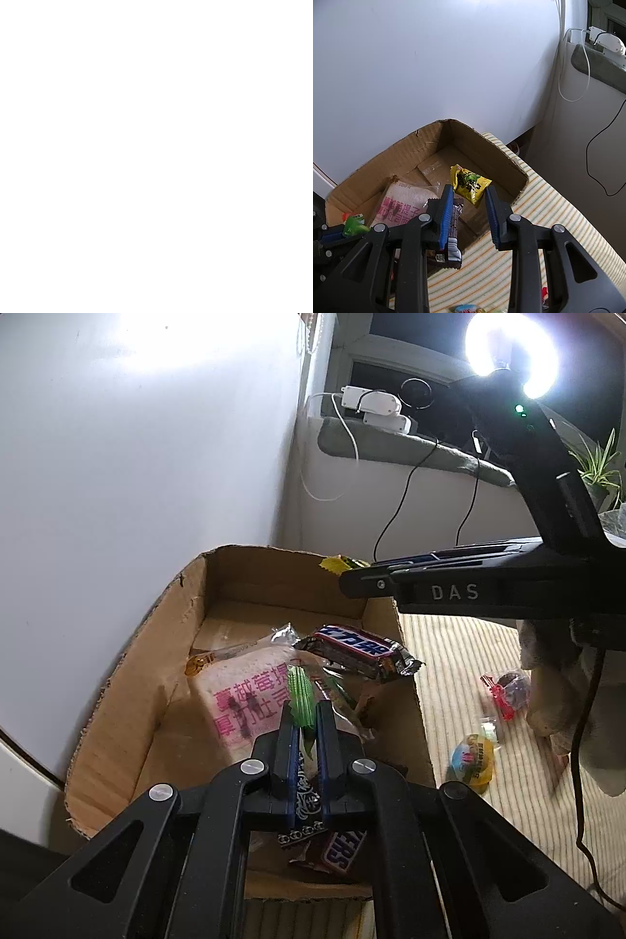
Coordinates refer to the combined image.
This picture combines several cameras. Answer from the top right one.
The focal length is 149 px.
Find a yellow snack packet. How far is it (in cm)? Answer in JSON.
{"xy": [470, 184], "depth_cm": 11.7}
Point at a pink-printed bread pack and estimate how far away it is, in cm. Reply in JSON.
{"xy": [403, 204], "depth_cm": 15.8}
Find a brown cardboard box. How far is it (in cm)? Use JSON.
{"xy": [423, 149], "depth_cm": 23.9}
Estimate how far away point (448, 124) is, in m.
0.238
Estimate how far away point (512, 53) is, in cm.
23.3
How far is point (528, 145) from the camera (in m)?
0.625
